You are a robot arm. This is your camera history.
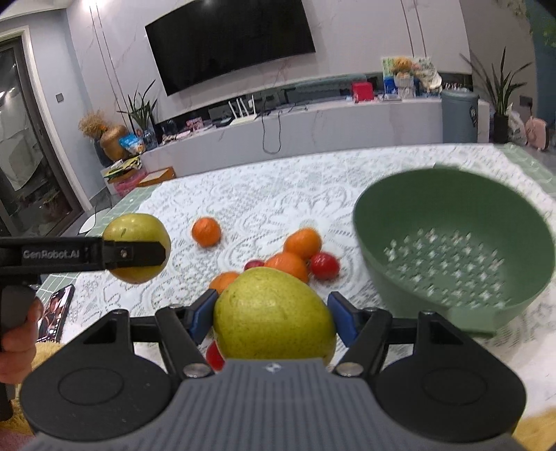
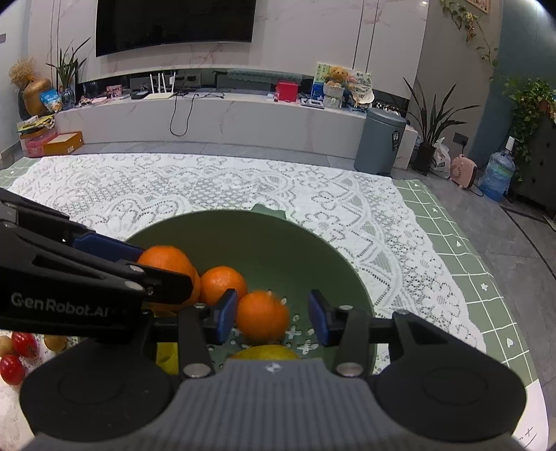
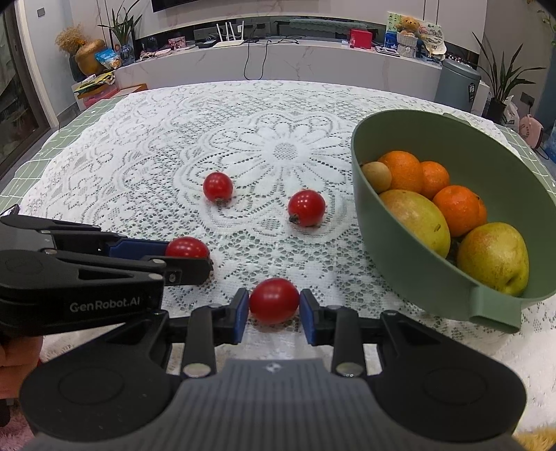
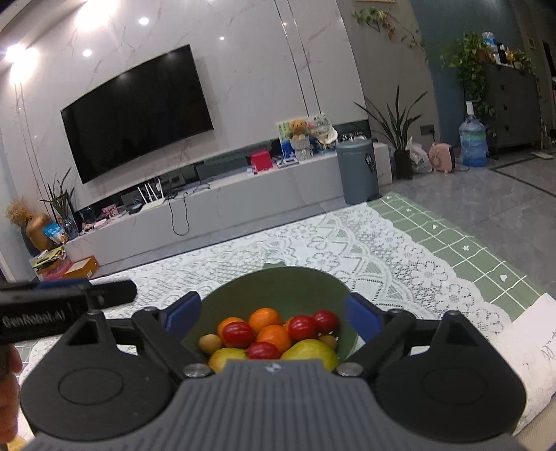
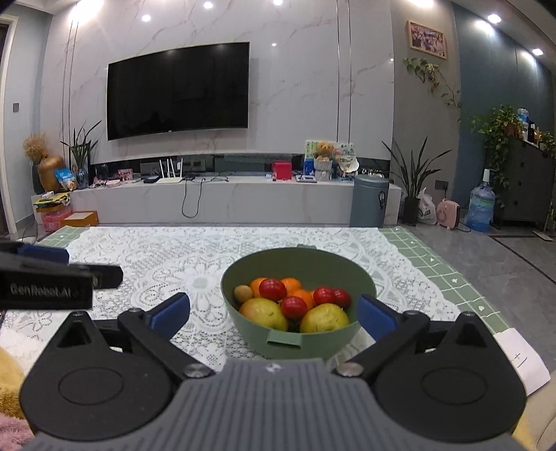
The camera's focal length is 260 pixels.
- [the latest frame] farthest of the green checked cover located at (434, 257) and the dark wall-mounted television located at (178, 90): the dark wall-mounted television
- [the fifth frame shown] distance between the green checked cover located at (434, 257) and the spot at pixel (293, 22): 201.8 cm
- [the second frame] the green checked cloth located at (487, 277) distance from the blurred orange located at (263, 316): 36.5 cm
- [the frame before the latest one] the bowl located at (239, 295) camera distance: 33.4 cm
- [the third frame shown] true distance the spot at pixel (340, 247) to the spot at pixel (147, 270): 14.5 cm
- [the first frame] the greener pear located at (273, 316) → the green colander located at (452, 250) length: 25.2 cm
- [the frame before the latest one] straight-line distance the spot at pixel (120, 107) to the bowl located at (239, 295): 193.2 cm
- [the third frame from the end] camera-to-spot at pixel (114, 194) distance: 26.7 cm
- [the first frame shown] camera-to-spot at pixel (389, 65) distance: 140.4 cm
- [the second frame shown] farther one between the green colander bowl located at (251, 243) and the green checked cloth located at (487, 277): the green checked cloth
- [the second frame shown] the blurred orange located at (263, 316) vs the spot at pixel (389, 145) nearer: the blurred orange located at (263, 316)
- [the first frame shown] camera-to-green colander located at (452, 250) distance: 25.0 cm
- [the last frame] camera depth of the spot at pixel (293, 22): 156.5 cm
